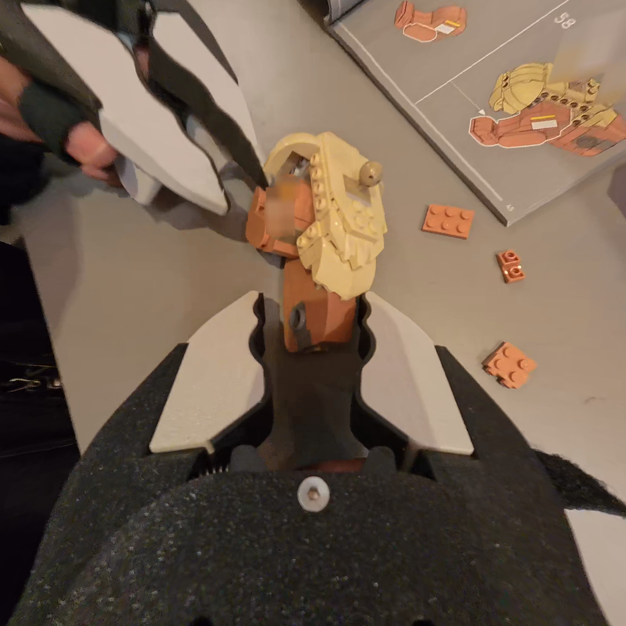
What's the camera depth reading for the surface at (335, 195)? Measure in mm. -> 111
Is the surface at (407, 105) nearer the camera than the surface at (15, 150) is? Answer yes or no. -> Yes.
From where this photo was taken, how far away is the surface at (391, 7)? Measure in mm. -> 179
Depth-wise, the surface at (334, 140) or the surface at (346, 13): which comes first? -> surface at (334, 140)
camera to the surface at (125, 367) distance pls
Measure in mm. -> 184
